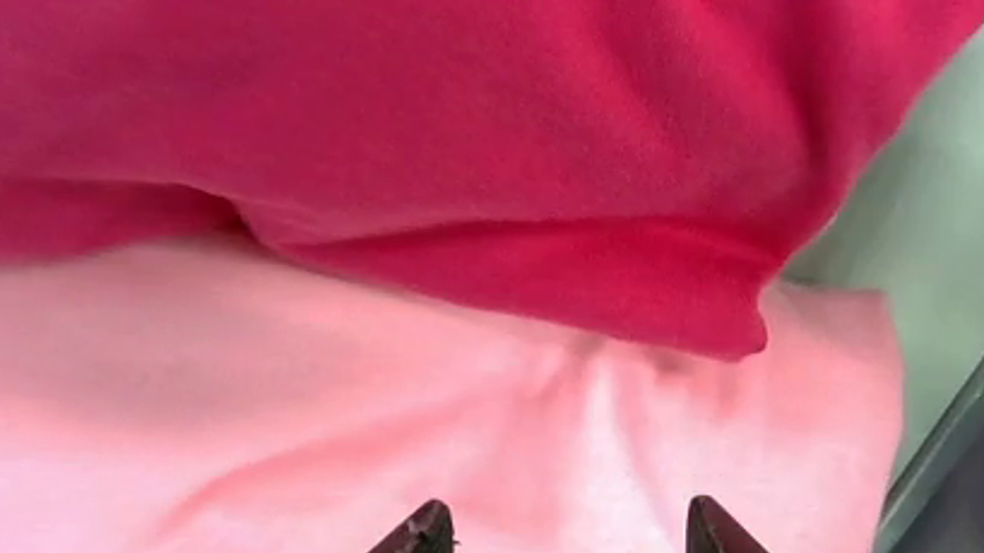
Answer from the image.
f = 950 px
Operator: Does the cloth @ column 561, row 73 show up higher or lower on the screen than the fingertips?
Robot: Higher.
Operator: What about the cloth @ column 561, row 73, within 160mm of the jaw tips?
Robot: Yes.
